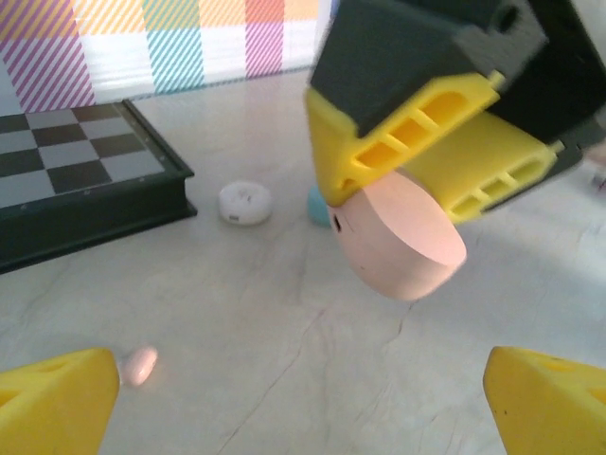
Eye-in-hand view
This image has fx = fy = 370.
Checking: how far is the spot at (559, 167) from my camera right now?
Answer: 13.1 centimeters
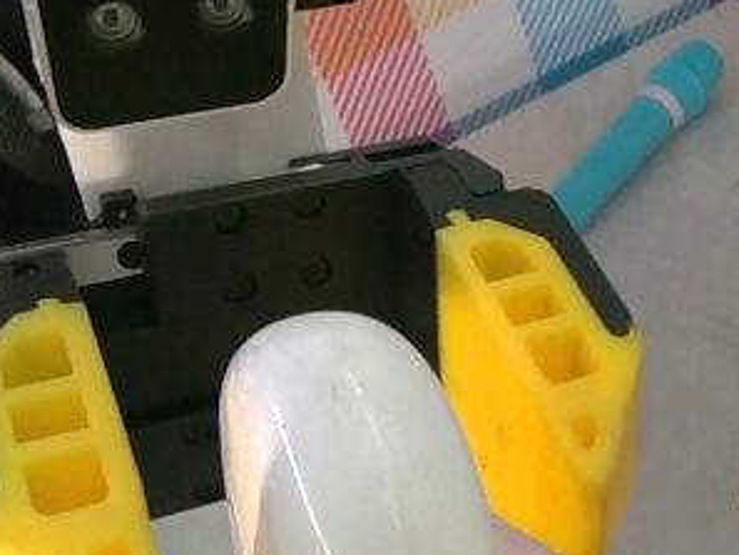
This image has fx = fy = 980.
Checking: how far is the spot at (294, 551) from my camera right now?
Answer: 8.0 centimeters
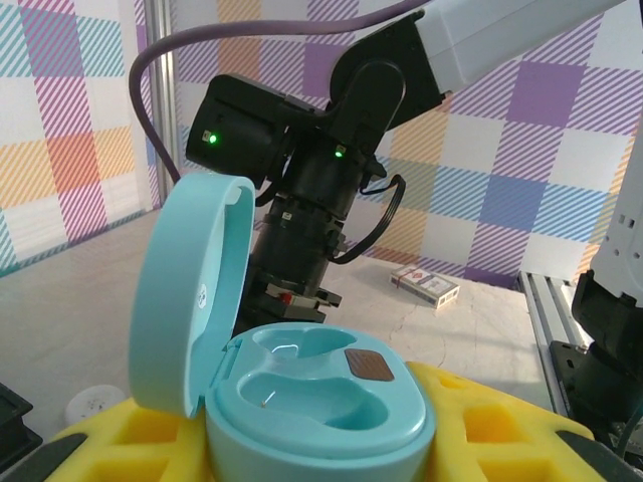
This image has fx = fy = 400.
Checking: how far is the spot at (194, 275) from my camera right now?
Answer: 5.4 centimeters
